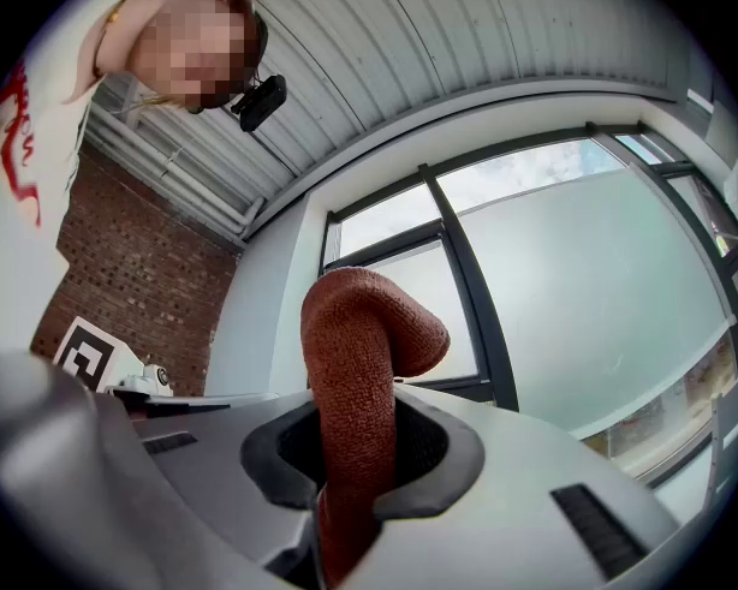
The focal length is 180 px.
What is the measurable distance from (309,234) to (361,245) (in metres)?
0.408

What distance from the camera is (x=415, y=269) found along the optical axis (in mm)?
1023

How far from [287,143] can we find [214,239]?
1273 millimetres

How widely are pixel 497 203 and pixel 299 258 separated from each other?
51.61 inches

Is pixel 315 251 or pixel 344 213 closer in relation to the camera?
pixel 315 251

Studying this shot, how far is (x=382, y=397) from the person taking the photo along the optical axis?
0.073m

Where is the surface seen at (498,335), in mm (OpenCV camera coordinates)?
(480, 154, 586)

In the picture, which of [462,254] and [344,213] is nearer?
[462,254]

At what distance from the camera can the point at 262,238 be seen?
169.0 centimetres

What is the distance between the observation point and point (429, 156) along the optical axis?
4.003ft

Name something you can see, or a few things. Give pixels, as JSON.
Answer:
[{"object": "frosted pane", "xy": [587, 303]}]

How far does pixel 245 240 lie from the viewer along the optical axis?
1973 mm

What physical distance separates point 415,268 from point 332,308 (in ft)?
3.298

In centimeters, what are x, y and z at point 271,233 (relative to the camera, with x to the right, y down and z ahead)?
(-95.0, -59.2, 158.8)

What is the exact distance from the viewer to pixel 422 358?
87mm

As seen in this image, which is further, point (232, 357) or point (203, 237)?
point (203, 237)

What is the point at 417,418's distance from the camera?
6.9 centimetres

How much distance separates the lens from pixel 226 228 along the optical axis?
1.554 metres
